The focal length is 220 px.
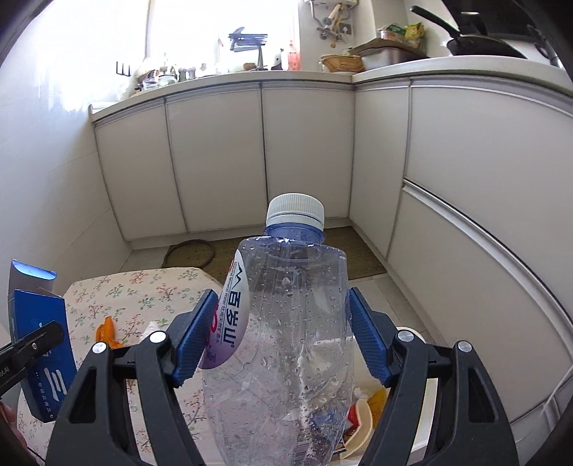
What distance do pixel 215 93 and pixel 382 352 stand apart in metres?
0.94

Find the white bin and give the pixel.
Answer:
[423,440]

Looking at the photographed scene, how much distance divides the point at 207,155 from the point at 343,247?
2.393ft

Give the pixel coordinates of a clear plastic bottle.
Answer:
(287, 323)

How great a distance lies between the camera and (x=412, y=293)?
641 millimetres

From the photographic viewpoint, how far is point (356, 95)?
76.2 centimetres

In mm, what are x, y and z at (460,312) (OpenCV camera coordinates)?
(439, 186, 388)

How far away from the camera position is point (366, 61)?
1.993 feet

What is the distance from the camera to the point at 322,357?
8.6 cm

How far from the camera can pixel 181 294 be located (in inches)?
16.62

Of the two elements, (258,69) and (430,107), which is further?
(258,69)

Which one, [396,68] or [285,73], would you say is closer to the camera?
[396,68]

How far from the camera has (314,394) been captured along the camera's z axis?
0.08 meters

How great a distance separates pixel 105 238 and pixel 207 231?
1.746 feet

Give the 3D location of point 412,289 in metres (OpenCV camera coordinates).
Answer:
(0.418, 0.167, 0.603)

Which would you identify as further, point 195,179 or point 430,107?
point 195,179

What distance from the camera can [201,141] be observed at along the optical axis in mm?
804

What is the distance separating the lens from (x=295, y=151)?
88.7cm

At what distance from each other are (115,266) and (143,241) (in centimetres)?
21.9
